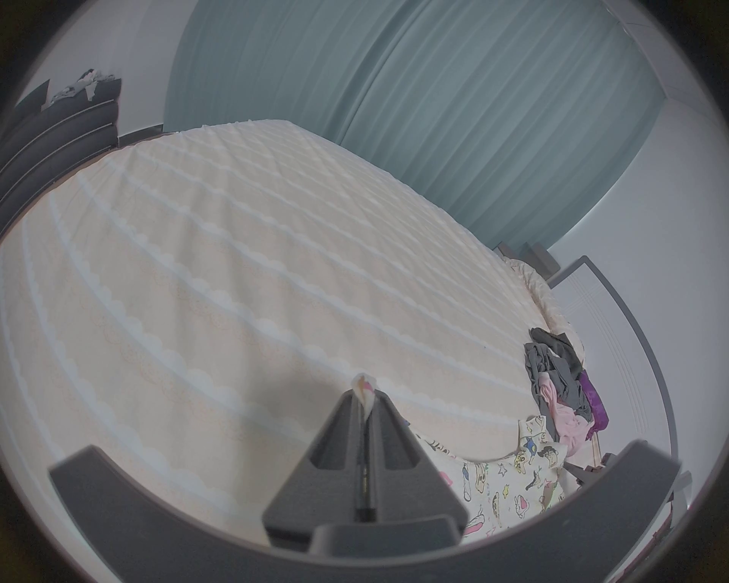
Give me the range from the camera to the point at x=364, y=287.
(A) 29 centimetres (B) 259 centimetres (C) 125 centimetres (D) 61 centimetres

A

How far into the scene is the point at x=321, y=147, counting from the camera?
(A) 65 centimetres (B) 218 centimetres (C) 119 centimetres

A

Is the point at x=266, y=395 further back in the scene than the point at x=399, y=427?
(A) No (B) Yes

B

Work out how far the point at x=331, y=287 is from the camera's viewpoint.
(A) 56 centimetres (B) 251 centimetres (C) 118 centimetres (D) 26 centimetres

D

Quick one: depth of the point at x=373, y=246?
(A) 38 centimetres (B) 21 centimetres

A

Work out how far the point at x=538, y=325 is from the camera's viewpoint.
(A) 66 centimetres (B) 9 centimetres (C) 18 centimetres (D) 34 centimetres

A

